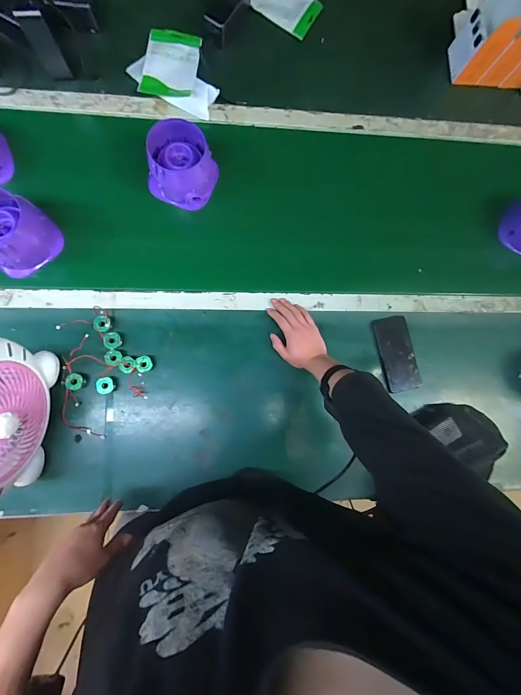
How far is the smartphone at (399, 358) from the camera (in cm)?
69.2
